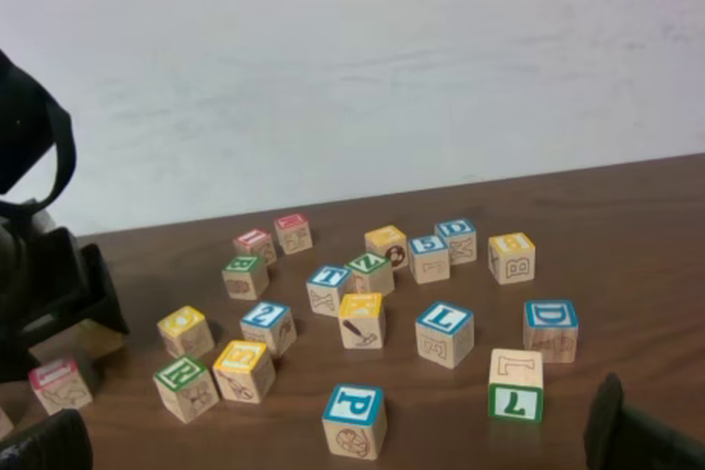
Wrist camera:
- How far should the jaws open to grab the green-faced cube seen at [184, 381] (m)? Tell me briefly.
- The real-world width of the green-faced cube seen at [184, 381] is close to 0.036 m.
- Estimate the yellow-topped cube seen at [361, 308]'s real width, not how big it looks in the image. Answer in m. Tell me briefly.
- The yellow-topped cube seen at [361, 308] has a width of 0.032 m.
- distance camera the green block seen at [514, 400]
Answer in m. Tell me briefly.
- The green block seen at [514, 400] has a depth from the camera of 0.289 m.
